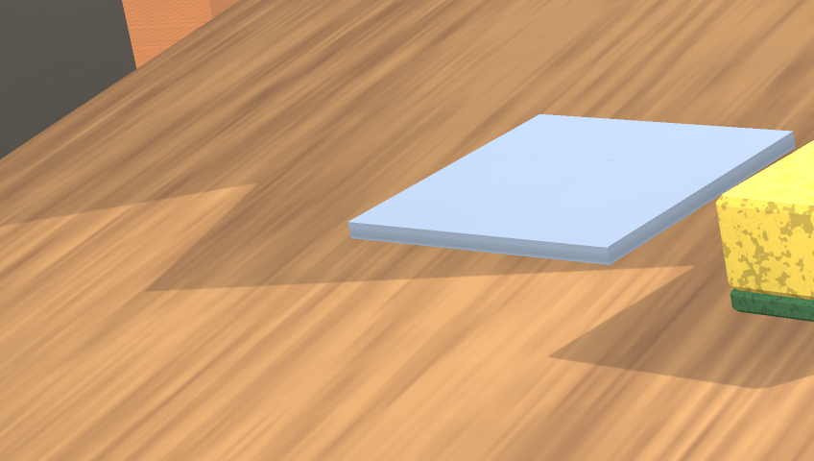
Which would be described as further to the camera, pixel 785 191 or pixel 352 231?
pixel 352 231

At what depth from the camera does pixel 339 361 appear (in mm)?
918

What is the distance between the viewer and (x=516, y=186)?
1.02 m

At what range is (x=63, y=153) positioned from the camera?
116.3 cm

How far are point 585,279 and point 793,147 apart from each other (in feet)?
0.37

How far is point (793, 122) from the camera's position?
41.21 inches

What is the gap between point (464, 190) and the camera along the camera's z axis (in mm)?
1024

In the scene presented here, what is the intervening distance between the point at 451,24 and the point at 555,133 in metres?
0.18

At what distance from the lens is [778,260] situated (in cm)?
88.0

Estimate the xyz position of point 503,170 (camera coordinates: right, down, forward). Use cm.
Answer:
(3.1, -1.9, 103.6)

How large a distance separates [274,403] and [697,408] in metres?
0.12

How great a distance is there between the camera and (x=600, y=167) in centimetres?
102.1

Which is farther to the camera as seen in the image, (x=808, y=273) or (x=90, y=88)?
(x=90, y=88)

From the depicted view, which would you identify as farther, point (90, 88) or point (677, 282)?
point (90, 88)

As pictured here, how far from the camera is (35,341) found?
0.98 m

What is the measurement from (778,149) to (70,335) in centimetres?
22.8

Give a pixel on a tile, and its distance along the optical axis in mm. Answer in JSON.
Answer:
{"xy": [573, 187], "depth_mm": 1007}

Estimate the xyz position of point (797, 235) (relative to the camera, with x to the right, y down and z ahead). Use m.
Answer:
(0.105, 0.001, 0.873)
